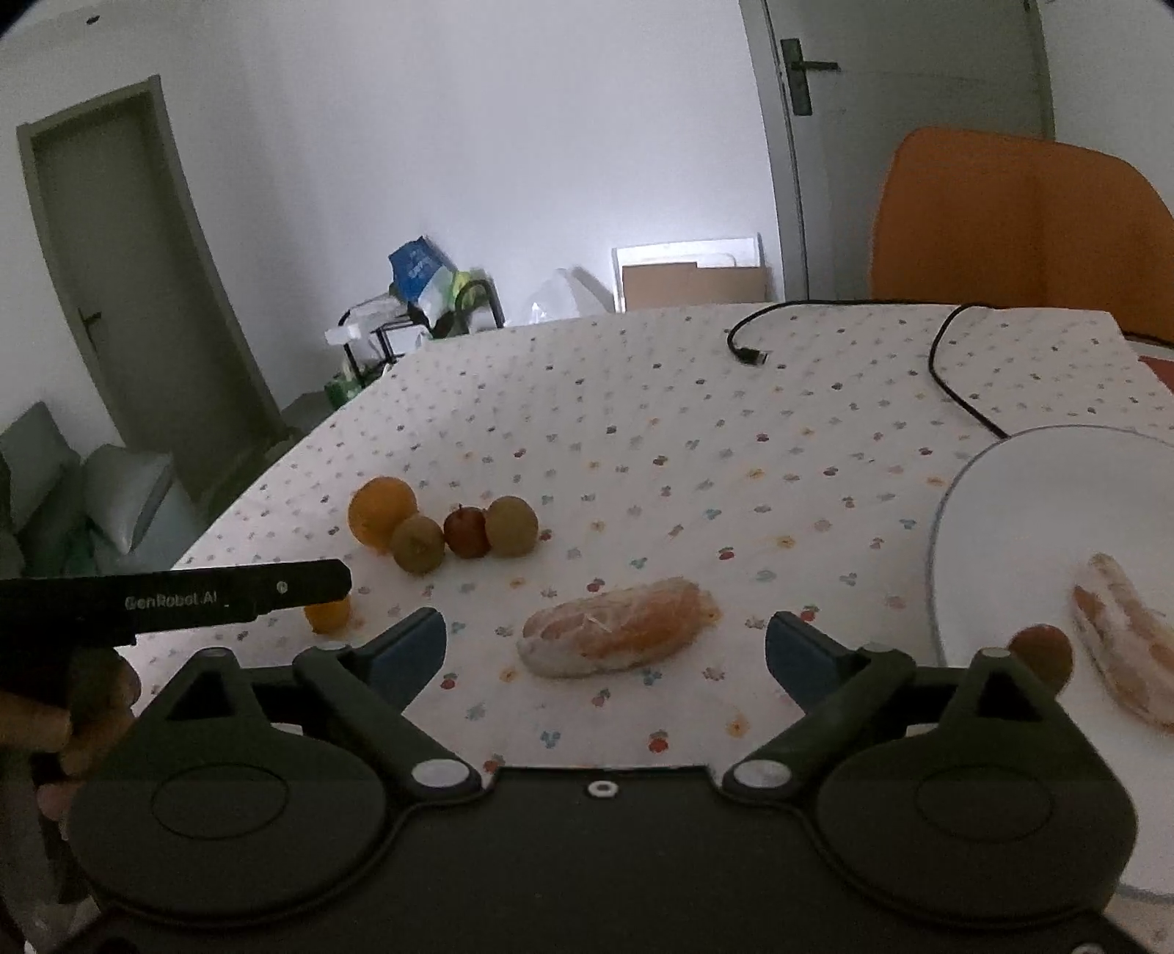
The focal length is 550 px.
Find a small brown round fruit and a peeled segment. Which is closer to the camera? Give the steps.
Small brown round fruit: at (1043, 650), depth ≈ 12.2 cm
Peeled segment: at (618, 626), depth ≈ 18.3 cm
Comparison: 12.2 < 18.3
Closer: small brown round fruit
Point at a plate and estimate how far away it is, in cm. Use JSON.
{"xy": [1028, 485], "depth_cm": 17.3}
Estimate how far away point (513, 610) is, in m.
0.23
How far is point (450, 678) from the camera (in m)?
0.20
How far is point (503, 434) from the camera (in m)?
0.35
